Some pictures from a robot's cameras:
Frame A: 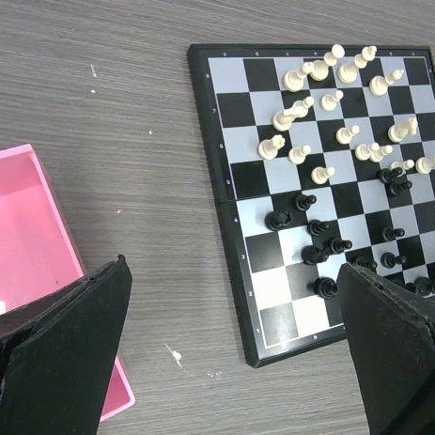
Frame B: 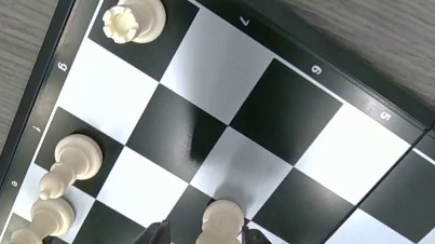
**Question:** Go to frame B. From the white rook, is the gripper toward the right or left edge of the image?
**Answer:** Right

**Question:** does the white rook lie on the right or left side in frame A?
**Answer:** Right

